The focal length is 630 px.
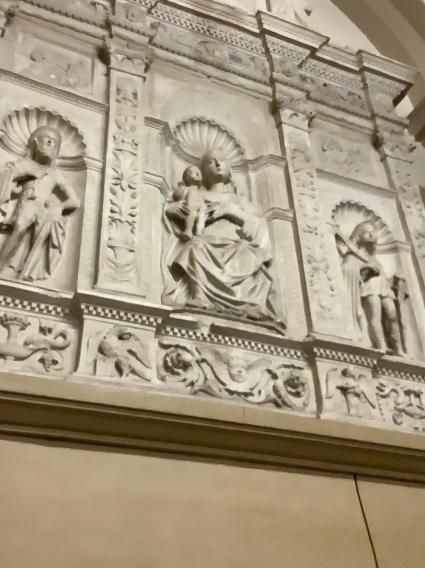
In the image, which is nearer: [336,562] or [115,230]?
[336,562]

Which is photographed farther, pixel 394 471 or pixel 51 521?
pixel 394 471

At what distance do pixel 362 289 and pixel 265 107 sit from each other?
38.7 inches

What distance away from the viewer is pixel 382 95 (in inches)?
129

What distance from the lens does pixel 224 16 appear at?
3.03 meters

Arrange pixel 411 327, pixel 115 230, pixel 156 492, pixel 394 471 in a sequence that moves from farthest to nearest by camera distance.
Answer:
1. pixel 411 327
2. pixel 115 230
3. pixel 394 471
4. pixel 156 492

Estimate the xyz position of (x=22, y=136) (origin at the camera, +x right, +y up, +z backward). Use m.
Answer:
(-0.66, 0.51, -2.18)

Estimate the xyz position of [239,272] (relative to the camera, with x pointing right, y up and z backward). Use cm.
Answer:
(9, 4, -224)

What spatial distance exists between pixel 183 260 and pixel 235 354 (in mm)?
388

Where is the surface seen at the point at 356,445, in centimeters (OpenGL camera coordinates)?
(42, -47, -188)

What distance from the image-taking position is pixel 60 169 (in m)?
2.18

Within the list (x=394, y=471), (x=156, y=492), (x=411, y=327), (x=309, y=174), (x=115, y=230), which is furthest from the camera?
(x=309, y=174)

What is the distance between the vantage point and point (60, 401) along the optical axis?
1557mm

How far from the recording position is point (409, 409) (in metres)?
2.19

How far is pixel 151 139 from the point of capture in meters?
2.44

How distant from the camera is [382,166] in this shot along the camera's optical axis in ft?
9.86

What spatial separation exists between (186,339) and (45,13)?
1.54 metres

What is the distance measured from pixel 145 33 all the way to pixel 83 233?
45.8 inches

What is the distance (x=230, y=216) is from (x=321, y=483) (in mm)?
1018

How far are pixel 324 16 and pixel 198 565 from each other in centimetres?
329

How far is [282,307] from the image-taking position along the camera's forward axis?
223 centimetres

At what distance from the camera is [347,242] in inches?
103
